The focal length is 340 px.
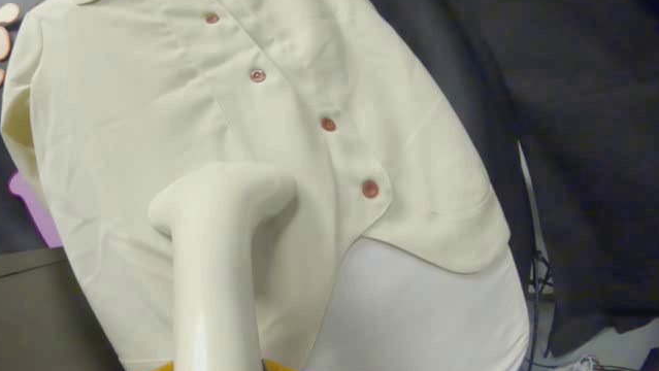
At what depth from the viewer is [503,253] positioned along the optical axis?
1.027 ft

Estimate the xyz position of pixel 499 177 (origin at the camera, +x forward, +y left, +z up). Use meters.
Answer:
(0.790, -0.443, 0.035)

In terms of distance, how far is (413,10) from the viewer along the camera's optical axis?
839 mm

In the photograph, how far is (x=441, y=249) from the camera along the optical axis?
292mm

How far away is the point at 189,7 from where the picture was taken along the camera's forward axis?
29.9 cm

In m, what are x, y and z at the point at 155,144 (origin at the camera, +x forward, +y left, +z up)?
(0.252, 0.141, 0.042)

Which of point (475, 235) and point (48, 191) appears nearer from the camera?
point (48, 191)

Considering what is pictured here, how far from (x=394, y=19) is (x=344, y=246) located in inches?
32.79

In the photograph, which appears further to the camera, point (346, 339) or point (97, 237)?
point (346, 339)

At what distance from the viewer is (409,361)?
25.9 cm

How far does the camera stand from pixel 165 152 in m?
0.25

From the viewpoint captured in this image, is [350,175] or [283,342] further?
[350,175]

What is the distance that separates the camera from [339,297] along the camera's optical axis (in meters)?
0.26

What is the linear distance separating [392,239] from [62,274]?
28.5 cm

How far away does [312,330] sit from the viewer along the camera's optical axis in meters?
0.24

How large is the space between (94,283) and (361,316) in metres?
0.22
